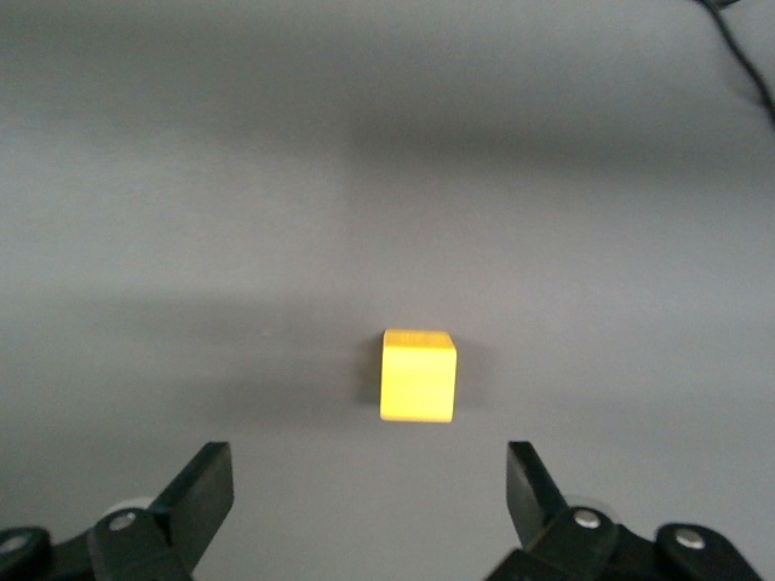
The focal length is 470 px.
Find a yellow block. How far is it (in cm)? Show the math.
Position in the image: (418, 357)
Edge pixels: (381, 374), (454, 377)
Apparent size = √((454 - 381)² + (377 - 374)²) = 73 px
Real size ≈ 5.0 cm
Distance = focal length · real size / apparent size = 470 · 5.0 / 73 = 32.2 cm
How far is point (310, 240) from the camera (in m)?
0.354
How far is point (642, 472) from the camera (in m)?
0.386
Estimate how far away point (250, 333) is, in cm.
36.3
